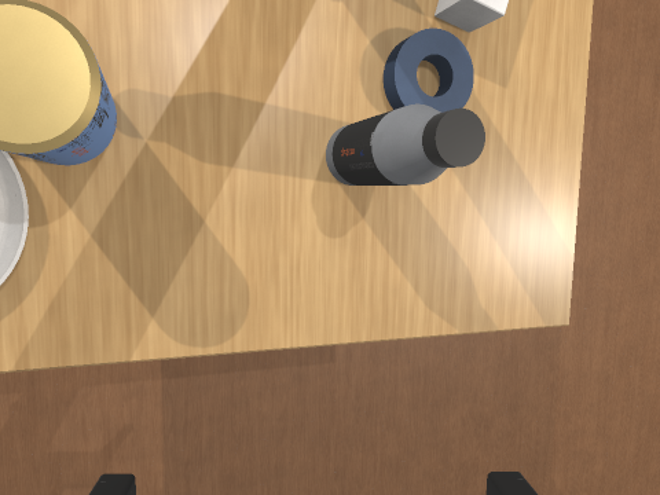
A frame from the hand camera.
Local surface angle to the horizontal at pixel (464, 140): 0°
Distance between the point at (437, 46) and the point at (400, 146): 6 inches
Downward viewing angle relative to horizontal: 69°
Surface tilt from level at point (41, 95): 0°
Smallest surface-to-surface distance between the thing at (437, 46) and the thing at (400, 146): 1 inch
